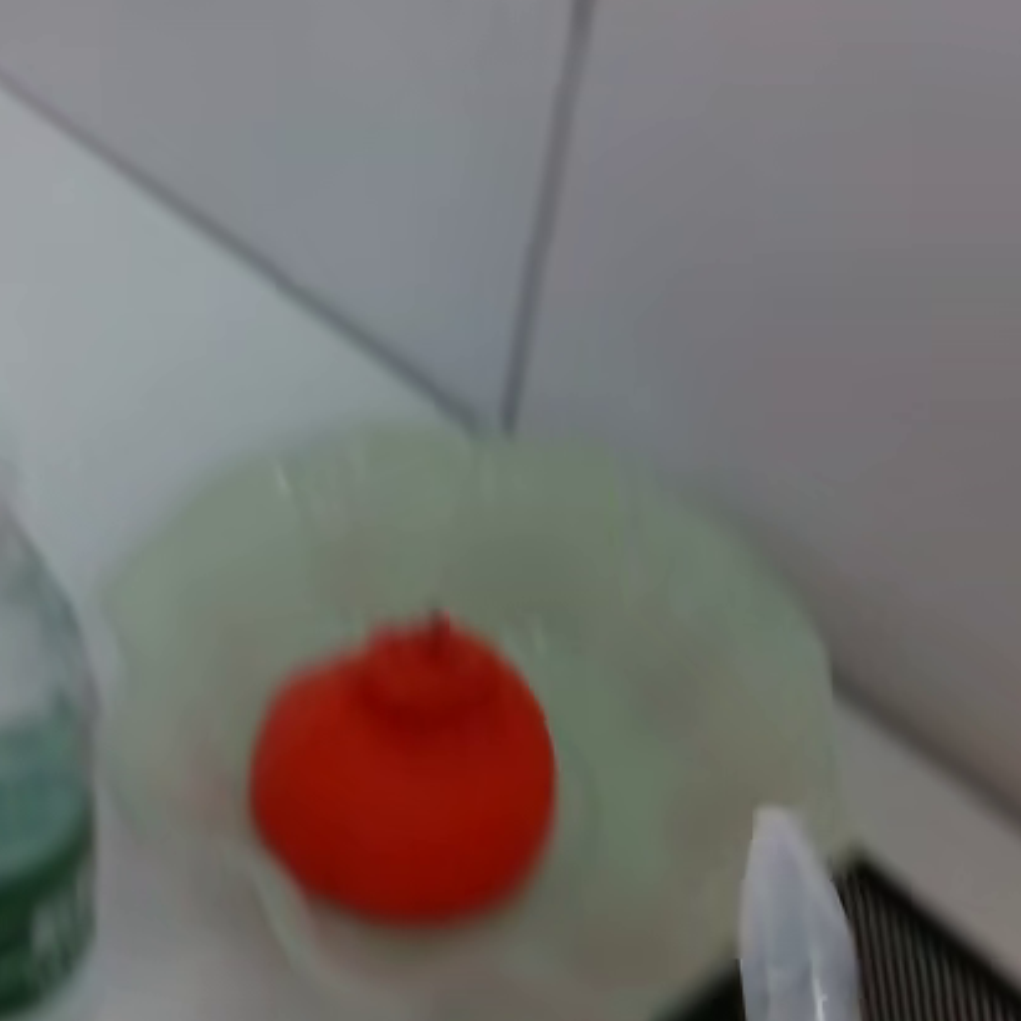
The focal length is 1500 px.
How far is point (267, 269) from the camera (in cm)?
67.5
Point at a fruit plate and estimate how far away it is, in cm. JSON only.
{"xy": [674, 669], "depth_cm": 48.1}
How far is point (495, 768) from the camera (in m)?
0.408
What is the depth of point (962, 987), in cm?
31.7
